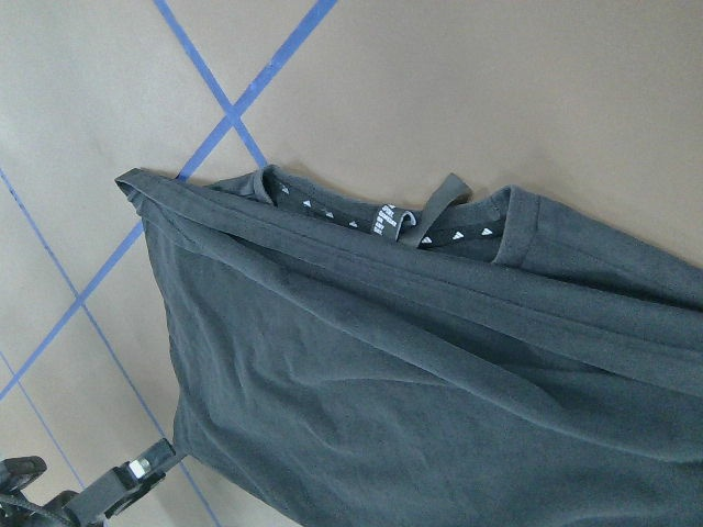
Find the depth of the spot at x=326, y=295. 36.4 centimeters
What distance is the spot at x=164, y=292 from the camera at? 51.7 centimeters
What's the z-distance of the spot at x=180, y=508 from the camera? 69.3 centimeters
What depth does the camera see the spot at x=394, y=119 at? 30.4 centimeters
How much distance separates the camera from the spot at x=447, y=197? 30.2 centimeters
